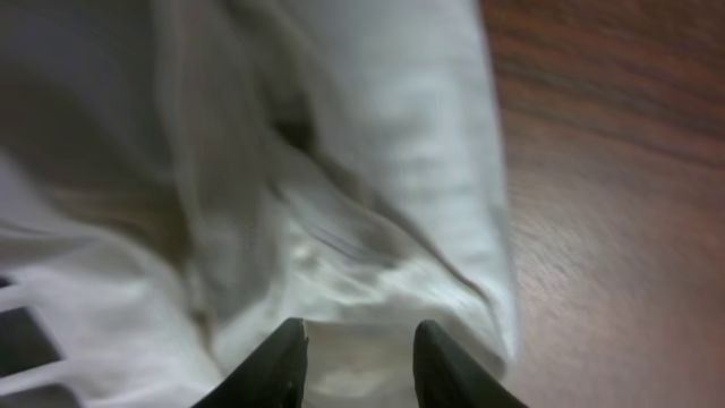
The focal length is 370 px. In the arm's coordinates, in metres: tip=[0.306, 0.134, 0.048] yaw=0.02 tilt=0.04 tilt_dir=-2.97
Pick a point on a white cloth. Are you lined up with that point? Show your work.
White cloth: at (348, 232)
Spot straight below the gripper: (365, 233)
Error right in the picture ≈ -0.007 m
Error up in the picture ≈ 0.000 m
Picture right, in the arm's axes = (cos(yaw), sin(yaw)) = (cos(0.02), sin(0.02)) = (1.000, 0.020)
Picture up, in the arm's axes = (-sin(yaw), cos(yaw)) = (-0.020, 1.000)
Move = error right × picture right + error up × picture up = -0.007 × (1.000, 0.020) + 0.000 × (-0.020, 1.000) = (-0.007, 0.000) m
New position = tip + move = (0.306, 0.134) + (-0.007, 0.000) = (0.299, 0.134) m
Length of the move = √((-0.007)² + 0.000²) = 0.007 m
Lined up (within 0.02 m)? 0.007 < 0.02, so yes
